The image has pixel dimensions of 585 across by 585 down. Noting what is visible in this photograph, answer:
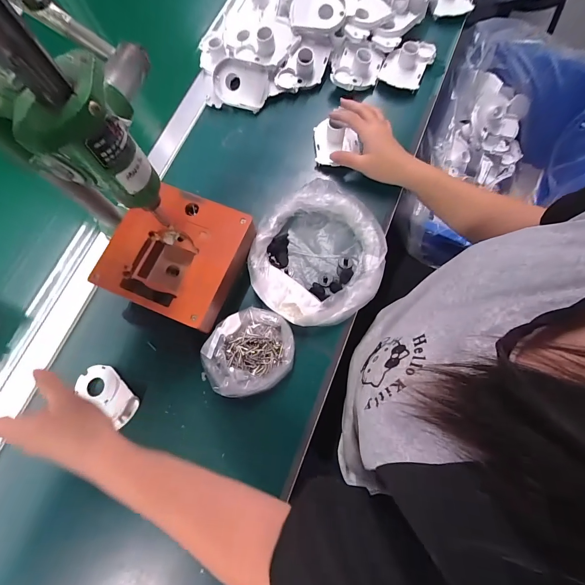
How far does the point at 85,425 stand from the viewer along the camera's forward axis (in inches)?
11.22

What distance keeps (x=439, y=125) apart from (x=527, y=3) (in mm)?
598

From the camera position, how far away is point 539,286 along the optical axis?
0.814 ft

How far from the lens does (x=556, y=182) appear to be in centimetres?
74.9

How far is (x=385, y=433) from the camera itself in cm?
24.0

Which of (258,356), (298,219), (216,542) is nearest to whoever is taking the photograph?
(216,542)

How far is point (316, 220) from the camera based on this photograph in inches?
17.64

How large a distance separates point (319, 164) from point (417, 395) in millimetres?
365

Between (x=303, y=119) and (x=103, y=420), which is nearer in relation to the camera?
(x=103, y=420)

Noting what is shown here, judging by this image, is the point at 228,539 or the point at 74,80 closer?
the point at 74,80

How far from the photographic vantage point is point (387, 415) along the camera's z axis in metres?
0.252

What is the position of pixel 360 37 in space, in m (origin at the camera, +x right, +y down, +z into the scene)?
(0.106, -0.396, 0.487)

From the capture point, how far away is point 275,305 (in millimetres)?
396

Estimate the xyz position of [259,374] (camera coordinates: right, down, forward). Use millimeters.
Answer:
(-40, 101, 385)

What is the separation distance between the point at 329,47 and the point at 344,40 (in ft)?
0.077

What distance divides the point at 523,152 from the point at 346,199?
27.31 inches

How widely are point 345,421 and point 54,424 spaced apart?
0.338 m

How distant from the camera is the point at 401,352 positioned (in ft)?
0.953

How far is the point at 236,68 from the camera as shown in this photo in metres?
0.476

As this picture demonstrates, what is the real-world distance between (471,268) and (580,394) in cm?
17.1

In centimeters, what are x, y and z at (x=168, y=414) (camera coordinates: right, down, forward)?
(-15.5, 15.2, 39.1)

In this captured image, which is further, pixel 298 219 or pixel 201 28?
pixel 201 28

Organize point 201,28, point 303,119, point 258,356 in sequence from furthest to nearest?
point 201,28 > point 303,119 > point 258,356
